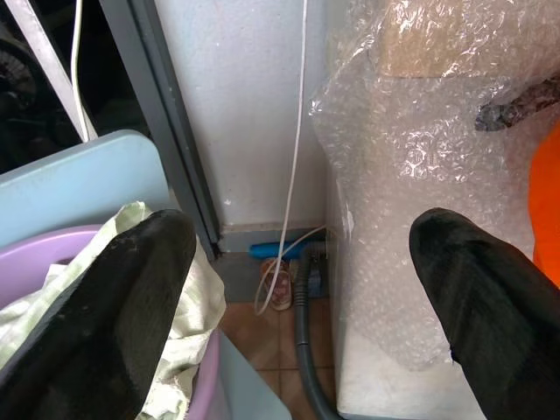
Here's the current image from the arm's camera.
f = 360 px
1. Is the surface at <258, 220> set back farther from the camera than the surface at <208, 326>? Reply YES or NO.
YES
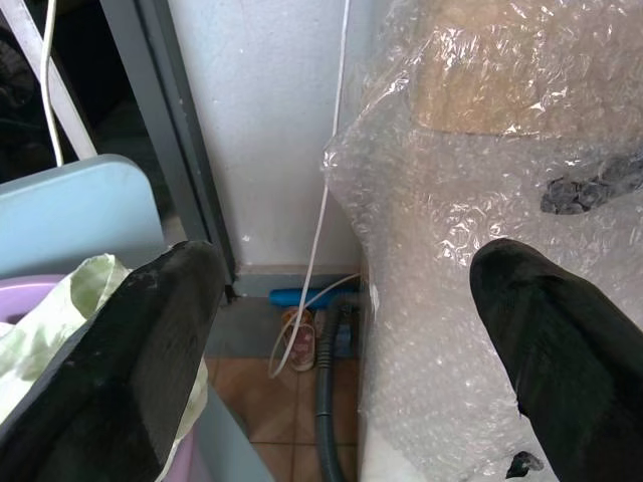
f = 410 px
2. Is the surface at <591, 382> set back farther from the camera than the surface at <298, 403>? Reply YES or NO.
NO
